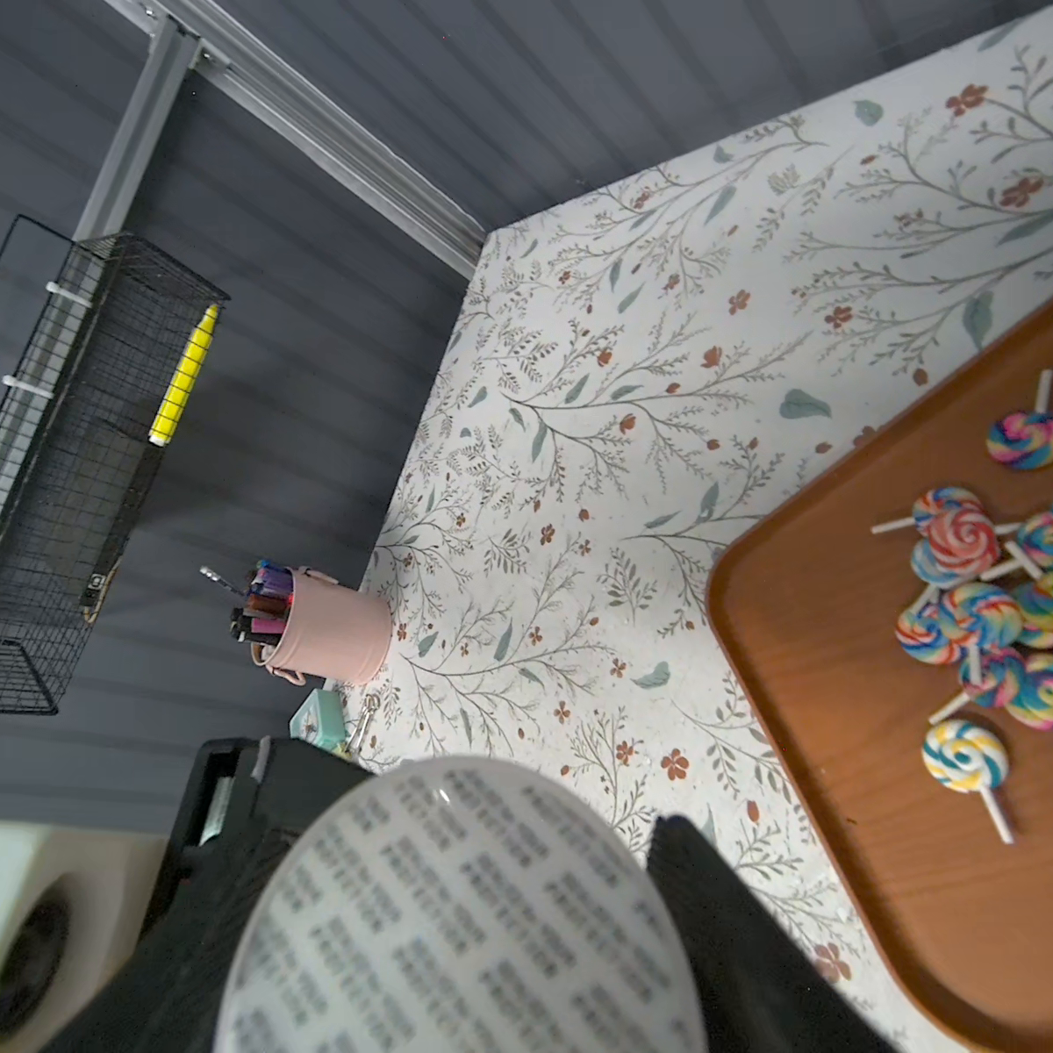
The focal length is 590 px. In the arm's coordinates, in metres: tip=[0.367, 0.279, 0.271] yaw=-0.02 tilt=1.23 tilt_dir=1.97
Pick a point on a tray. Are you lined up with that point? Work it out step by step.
Tray: pixel (1024, 911)
Where the gripper would land if it went straight down: (477, 853)
Offset right in the picture ≈ 0.022 m
Offset up in the picture ≈ -0.002 m
Picture right, in the arm's axes = (cos(yaw), sin(yaw)) = (cos(-0.02), sin(-0.02)) = (1.000, -0.020)
Picture up, in the arm's axes = (-sin(yaw), cos(yaw)) = (0.020, 1.000)
Move = offset right × picture right + offset up × picture up = 0.022 × (1.000, -0.020) + (-0.002) × (0.020, 1.000) = (0.022, -0.002) m
Target = tip + move = (0.367, 0.279) + (0.022, -0.002) = (0.389, 0.277) m
Length of the move = √(0.022² + (-0.002)²) = 0.022 m
Lined up (within 0.02 m)? 0.022 ≥ 0.02, so no
